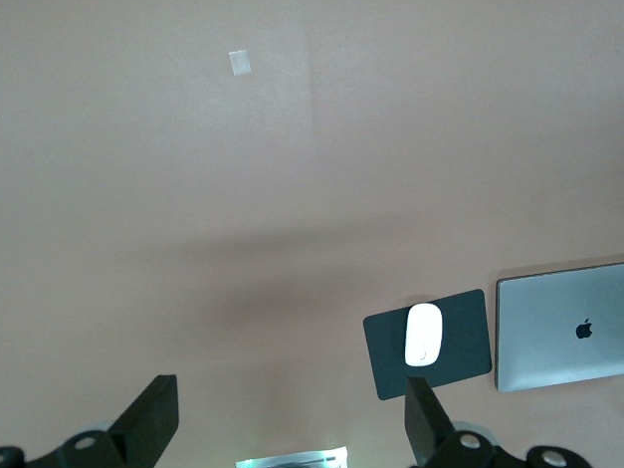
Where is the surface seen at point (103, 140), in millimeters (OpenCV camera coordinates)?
(-287, -128, 531)

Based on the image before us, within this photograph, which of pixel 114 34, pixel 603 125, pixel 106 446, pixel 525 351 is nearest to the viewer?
pixel 106 446

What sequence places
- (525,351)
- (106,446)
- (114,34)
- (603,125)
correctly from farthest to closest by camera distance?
(525,351)
(603,125)
(114,34)
(106,446)

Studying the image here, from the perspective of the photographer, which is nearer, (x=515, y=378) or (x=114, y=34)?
(x=114, y=34)

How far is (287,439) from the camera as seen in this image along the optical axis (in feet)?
2.183

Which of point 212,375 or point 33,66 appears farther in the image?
point 212,375

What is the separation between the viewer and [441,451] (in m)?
0.100

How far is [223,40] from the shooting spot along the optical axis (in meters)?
0.515

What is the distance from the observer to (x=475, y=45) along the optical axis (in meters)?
0.541

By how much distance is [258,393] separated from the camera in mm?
639

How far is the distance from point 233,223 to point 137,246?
0.144m

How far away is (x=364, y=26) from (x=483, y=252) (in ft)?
1.259

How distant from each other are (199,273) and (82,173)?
21.3 cm

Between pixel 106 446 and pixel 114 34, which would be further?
pixel 114 34

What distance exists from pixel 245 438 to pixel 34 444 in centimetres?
34.0

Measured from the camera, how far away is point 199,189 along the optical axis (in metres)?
0.557

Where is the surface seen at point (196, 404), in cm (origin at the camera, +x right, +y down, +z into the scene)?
(-19.1, 28.3, 63.4)

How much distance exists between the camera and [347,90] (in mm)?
542

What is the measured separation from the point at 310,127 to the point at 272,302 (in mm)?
270

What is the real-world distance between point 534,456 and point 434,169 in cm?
52.2

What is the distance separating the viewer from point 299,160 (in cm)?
55.9

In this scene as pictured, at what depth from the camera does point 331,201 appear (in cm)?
57.7

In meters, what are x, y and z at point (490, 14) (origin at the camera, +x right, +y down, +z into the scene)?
(0.248, -0.305, 0.533)
